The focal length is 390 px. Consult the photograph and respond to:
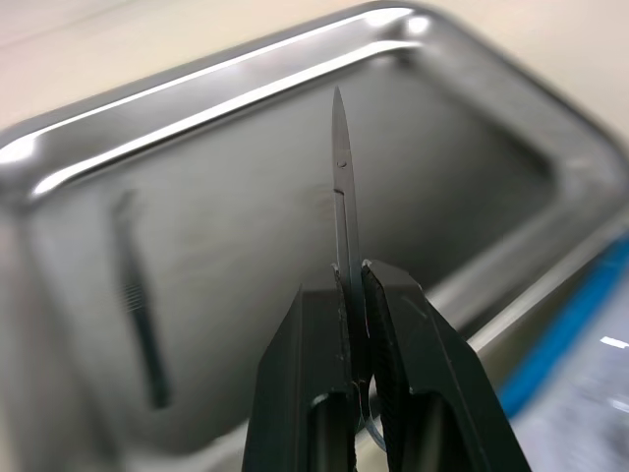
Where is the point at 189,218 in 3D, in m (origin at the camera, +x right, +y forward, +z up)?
(-0.070, 0.213, 0.010)

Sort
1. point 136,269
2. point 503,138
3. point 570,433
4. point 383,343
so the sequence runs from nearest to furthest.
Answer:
point 383,343, point 570,433, point 136,269, point 503,138

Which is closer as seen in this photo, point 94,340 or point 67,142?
point 94,340

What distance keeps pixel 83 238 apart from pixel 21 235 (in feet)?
0.108

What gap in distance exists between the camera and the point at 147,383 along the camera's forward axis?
0.159m

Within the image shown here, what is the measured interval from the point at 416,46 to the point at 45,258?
276 millimetres

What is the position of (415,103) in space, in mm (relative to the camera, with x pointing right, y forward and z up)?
(70, 269, 93)

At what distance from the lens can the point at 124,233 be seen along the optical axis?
0.206 m

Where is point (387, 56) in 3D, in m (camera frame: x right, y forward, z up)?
(0.054, 0.288, 0.135)

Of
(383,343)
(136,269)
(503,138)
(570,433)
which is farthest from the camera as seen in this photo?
(503,138)

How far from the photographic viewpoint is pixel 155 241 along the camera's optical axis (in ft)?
0.673

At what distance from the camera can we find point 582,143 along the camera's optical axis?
0.767 ft

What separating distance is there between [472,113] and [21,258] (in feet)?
0.927

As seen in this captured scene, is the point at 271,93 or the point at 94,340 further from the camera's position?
the point at 271,93

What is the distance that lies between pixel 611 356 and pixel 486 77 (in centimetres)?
19.0

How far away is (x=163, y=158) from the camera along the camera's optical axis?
0.739 feet

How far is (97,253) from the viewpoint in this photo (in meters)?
0.195

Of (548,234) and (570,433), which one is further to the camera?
(548,234)

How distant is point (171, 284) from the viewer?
19.2 cm

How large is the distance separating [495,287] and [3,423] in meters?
0.220

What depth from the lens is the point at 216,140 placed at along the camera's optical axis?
0.236 metres

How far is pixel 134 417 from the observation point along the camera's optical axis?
150 millimetres

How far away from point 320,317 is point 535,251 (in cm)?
17.4
